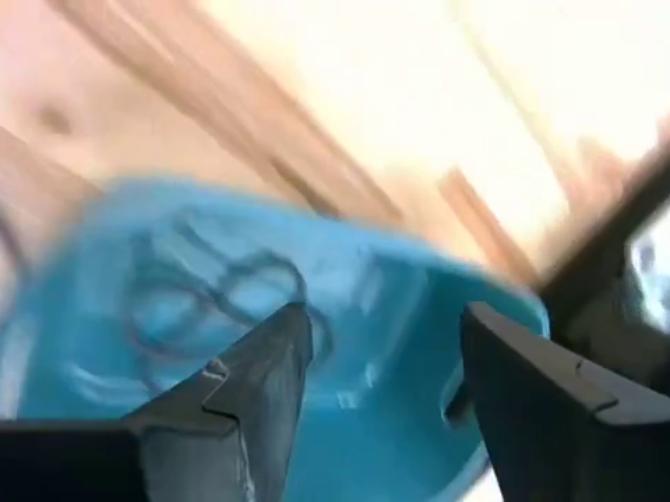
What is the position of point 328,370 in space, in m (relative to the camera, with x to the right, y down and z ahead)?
(-0.003, 0.052, 0.201)

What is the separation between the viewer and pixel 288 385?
0.083 meters

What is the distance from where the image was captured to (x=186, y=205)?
14.7 centimetres

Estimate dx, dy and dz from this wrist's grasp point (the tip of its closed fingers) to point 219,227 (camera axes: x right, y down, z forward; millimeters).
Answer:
(-53, -25, 45)

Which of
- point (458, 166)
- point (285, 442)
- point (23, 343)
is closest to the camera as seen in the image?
point (285, 442)

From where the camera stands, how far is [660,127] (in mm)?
210

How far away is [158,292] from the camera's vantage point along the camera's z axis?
0.514 ft

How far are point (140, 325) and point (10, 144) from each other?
0.068m

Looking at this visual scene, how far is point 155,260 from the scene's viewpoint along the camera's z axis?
15.1 centimetres

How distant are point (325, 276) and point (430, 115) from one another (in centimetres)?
7.2

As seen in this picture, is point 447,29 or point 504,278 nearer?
point 447,29

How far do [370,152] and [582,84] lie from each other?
97 millimetres

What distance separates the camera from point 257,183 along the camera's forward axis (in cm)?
15.3

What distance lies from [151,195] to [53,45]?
46 mm

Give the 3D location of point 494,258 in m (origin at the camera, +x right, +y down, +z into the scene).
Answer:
(0.075, 0.004, 0.211)

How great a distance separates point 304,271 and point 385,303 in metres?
0.042

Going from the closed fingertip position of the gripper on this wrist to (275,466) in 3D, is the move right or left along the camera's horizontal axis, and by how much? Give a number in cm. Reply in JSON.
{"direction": "left", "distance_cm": 2.4}

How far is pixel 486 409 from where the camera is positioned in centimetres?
9.1

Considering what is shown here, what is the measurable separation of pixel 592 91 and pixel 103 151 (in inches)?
7.33

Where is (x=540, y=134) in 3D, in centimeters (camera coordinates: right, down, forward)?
(8.6, -4.9, 18.6)

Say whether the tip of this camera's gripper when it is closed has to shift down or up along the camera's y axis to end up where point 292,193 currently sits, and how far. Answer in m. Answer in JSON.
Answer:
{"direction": "up", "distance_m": 0.038}

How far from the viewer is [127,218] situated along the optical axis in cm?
14.2

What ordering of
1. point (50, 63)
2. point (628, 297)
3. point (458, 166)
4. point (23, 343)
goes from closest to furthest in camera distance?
1. point (50, 63)
2. point (23, 343)
3. point (458, 166)
4. point (628, 297)

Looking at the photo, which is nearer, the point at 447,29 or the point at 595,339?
the point at 447,29

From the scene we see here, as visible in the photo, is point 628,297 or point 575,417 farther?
point 628,297

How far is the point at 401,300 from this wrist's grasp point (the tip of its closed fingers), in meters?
0.088

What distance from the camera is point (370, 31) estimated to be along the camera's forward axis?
0.142m
